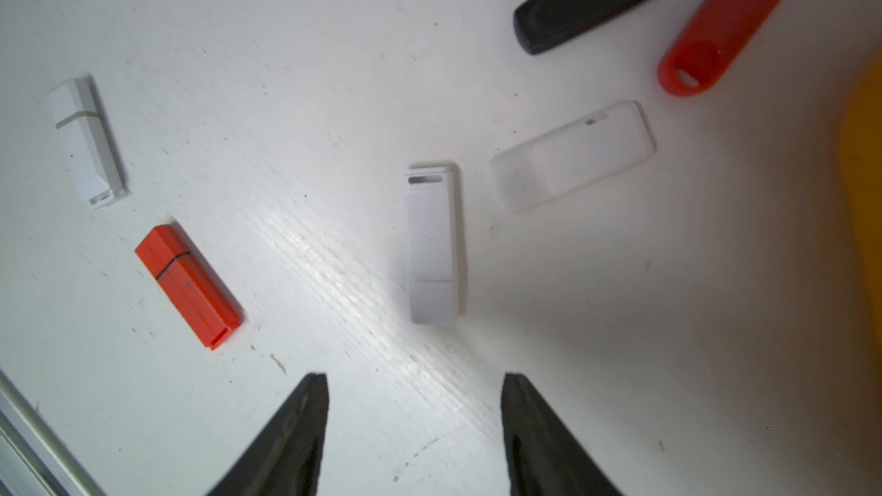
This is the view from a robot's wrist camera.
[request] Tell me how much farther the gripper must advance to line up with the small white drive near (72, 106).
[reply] about 3.4 inches
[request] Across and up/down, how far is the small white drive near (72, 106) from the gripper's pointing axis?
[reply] left 5.8 inches / up 2.3 inches
